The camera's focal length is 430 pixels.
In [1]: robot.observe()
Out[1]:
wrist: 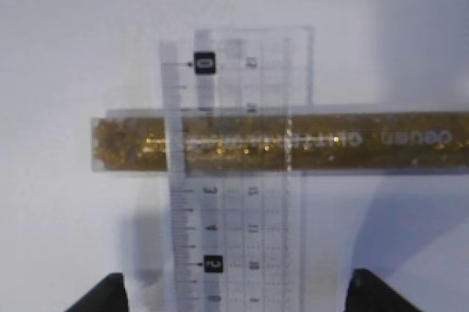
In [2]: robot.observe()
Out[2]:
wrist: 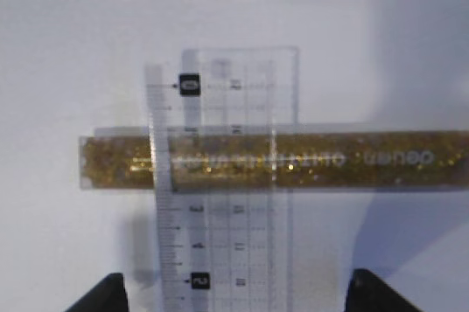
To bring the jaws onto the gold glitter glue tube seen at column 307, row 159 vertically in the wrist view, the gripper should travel 3.7 cm up.
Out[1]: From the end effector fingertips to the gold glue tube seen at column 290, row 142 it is 4.3 cm.
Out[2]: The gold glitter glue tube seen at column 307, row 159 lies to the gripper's right.
